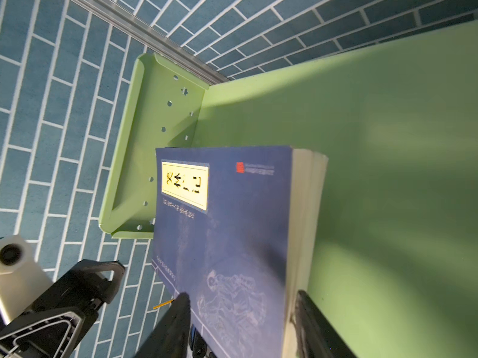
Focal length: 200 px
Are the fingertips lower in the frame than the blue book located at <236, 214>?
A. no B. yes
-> B
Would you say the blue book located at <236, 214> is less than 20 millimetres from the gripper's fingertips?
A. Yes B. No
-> B
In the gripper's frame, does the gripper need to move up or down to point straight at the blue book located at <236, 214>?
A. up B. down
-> A
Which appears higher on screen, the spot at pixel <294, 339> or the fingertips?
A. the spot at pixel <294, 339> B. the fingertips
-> B
